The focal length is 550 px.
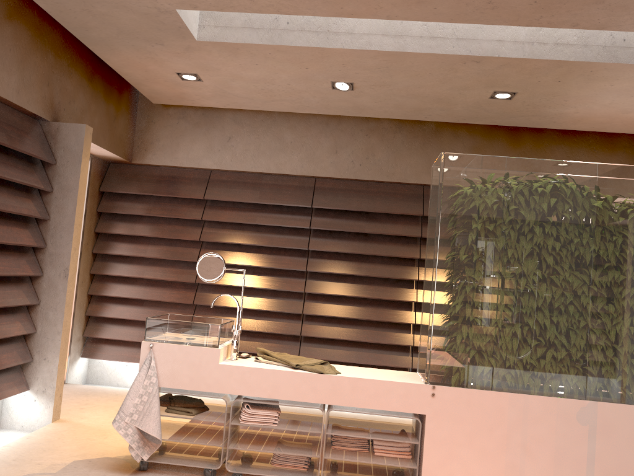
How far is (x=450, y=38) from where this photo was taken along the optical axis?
331 centimetres

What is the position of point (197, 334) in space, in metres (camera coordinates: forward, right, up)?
(2.91, -0.63, -0.51)

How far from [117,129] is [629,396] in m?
4.24

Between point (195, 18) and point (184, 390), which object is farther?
point (195, 18)

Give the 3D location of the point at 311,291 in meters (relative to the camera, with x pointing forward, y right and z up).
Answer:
(4.82, -0.05, -0.47)

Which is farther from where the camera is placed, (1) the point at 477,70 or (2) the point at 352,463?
(1) the point at 477,70

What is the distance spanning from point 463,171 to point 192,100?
271cm

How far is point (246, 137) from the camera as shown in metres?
5.05

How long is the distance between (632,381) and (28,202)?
3.63 metres

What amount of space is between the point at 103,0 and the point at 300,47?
114cm

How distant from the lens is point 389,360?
187 inches

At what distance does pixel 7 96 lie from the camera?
3284 mm

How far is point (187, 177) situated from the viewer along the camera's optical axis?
5.09 m

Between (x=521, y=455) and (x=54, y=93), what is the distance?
3651mm

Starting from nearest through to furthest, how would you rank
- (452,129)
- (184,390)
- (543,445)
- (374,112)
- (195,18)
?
(543,445) < (184,390) < (195,18) < (374,112) < (452,129)

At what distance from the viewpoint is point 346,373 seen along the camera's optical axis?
292cm

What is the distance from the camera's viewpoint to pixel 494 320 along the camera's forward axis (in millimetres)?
2793

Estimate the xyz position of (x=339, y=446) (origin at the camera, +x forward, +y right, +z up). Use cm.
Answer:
(294, 12, -112)

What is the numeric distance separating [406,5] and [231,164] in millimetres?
2635

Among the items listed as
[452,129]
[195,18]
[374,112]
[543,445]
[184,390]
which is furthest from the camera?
[452,129]

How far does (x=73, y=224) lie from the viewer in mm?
3695

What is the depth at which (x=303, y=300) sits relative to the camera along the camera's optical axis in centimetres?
488

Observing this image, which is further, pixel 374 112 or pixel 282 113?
pixel 282 113
